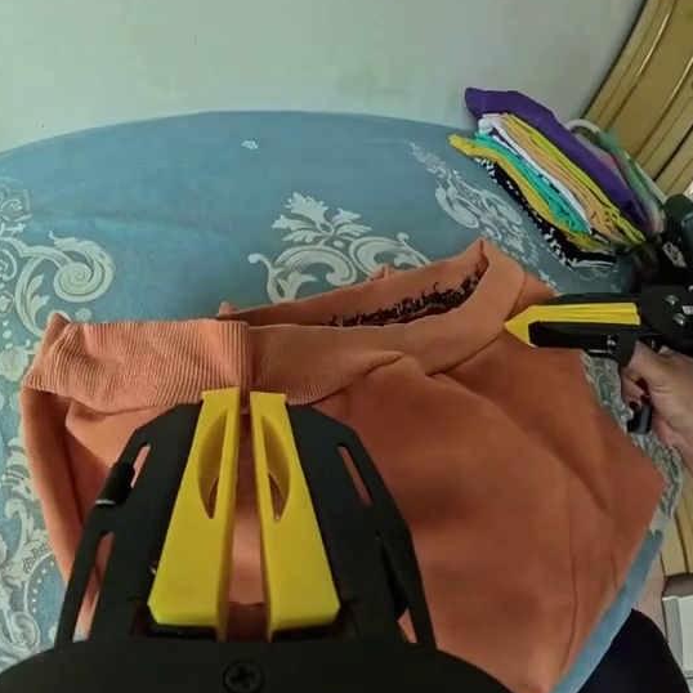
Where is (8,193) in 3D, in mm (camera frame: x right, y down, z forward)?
(-504, -278, 379)

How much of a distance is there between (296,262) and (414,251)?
0.217 metres

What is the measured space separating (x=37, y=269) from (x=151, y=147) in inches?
12.67

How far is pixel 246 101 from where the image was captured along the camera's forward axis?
2.287 feet

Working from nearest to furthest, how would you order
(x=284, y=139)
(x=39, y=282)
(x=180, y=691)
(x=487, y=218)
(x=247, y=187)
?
(x=180, y=691) → (x=39, y=282) → (x=247, y=187) → (x=284, y=139) → (x=487, y=218)

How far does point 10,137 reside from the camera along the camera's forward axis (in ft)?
1.394

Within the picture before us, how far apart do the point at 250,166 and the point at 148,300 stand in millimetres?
335

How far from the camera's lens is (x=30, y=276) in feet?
1.077

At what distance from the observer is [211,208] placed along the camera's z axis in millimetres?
489

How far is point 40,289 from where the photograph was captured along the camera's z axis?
1.069ft

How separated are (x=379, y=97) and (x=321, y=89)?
0.189 meters

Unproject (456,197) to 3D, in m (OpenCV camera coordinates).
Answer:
(0.258, -0.332, 0.790)

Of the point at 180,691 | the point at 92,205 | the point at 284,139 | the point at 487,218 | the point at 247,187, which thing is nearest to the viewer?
the point at 180,691

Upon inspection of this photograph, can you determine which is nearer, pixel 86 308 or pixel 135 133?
pixel 86 308

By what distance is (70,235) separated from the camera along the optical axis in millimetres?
380

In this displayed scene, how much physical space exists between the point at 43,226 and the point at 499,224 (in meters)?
0.882

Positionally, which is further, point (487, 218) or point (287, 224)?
point (487, 218)

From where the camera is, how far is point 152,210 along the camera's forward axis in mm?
448

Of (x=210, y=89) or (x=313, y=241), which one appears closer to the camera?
(x=313, y=241)

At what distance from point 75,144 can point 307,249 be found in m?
0.478

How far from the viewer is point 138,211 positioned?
1.440 ft

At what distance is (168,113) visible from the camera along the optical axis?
0.609 m

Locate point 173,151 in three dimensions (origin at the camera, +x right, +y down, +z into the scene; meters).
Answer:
(-0.274, -0.353, 0.538)
